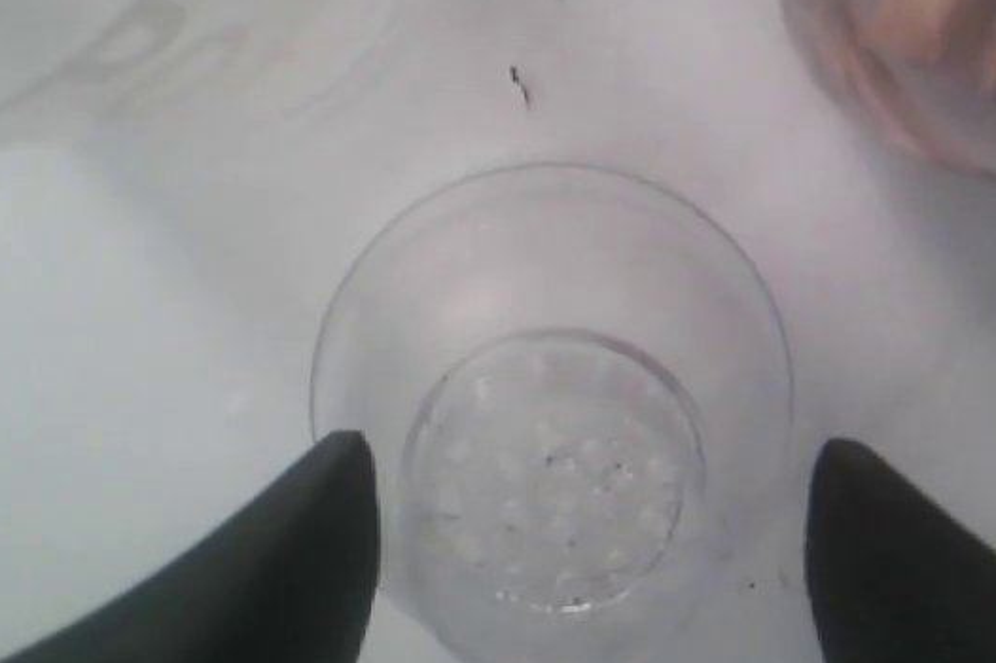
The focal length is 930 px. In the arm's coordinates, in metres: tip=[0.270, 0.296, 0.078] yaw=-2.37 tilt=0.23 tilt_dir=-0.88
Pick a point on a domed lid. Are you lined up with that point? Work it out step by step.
Domed lid: at (550, 429)
Going straight down, the gripper lands at: (581, 407)
Gap right in the image ≈ -0.007 m
Gap up in the image ≈ -0.004 m
Image right, in the arm's axes = (cos(yaw), sin(yaw)) = (cos(-2.37), sin(-2.37)) = (-0.717, -0.697)
Image up, in the arm's axes = (-sin(yaw), cos(yaw)) = (0.697, -0.717)
Move = gap right · image right + gap up · image up = -0.007 · (-0.717, -0.697) + (-0.004) · (0.697, -0.717) = (0.002, 0.008) m
Goal = tip + move = (0.270, 0.296) + (0.002, 0.008) = (0.272, 0.304) m
Length of the move = √(0.002² + 0.008²) = 0.008 m
Lined up (within 0.02 m)? 0.008 < 0.02, so yes
